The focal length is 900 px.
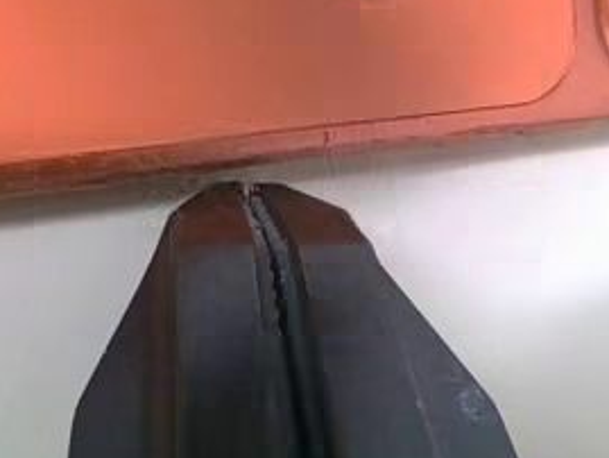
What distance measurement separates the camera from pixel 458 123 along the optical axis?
0.111 metres

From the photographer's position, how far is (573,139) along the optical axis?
0.425 feet

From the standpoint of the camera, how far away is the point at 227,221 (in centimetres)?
8.0

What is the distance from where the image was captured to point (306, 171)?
0.107 metres

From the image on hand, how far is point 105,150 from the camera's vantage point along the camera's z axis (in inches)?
3.50

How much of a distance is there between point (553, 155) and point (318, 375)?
0.072 metres

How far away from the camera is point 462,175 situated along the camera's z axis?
0.396 feet

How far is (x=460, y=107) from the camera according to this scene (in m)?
0.111

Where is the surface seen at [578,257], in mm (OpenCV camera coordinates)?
(37, 4, 131)

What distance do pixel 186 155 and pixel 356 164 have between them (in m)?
0.026

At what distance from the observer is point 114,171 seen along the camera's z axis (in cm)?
9.0

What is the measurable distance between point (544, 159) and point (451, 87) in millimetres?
24

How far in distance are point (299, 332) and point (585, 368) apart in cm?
7.3

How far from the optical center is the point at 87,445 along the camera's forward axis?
0.206ft

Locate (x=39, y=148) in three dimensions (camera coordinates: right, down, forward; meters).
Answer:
(-0.026, -0.008, 0.086)

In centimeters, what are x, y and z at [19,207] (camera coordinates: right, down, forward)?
(-3.0, -0.2, 9.1)

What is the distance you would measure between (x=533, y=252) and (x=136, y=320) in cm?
7.1
